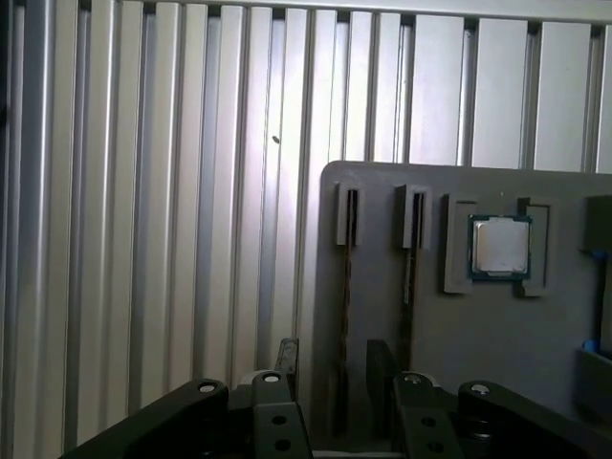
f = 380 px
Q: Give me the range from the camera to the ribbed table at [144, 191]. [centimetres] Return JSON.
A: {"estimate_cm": 23.2}
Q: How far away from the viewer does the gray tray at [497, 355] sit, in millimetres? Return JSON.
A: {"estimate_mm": 228}
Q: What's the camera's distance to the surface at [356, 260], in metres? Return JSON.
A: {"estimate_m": 0.227}
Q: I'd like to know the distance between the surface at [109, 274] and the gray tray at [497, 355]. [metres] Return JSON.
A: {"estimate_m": 0.244}
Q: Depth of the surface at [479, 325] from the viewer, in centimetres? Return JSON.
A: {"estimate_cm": 22.7}
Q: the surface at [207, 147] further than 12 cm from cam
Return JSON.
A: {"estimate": true}
